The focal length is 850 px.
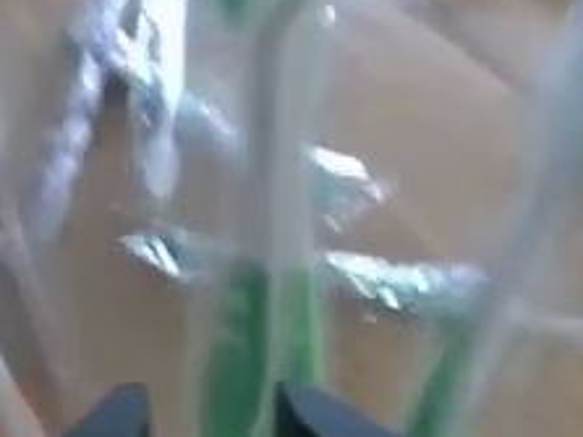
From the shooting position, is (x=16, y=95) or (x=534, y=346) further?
(x=16, y=95)

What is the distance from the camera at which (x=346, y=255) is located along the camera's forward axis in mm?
305

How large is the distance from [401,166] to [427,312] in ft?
0.254

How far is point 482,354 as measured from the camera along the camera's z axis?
0.275m

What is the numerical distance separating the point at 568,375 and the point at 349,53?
0.624 feet

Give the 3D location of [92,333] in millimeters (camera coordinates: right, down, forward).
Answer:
(-66, 38, 275)

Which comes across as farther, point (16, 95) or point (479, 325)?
point (16, 95)

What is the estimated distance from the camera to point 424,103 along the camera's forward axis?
14.84 inches

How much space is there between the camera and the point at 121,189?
328mm

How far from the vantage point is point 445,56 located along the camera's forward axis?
0.404 meters

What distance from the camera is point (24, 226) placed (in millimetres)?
312

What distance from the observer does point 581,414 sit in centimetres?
26.0

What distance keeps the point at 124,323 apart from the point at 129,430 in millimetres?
199

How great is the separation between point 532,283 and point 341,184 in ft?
0.258

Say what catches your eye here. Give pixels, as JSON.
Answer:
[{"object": "green-handled toothbrush", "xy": [278, 124]}]

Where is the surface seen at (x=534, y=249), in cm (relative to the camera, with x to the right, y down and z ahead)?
(8.1, 1.1, 31.0)

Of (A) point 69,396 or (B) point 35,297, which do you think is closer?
(A) point 69,396

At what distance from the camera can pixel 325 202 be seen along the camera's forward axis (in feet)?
1.063
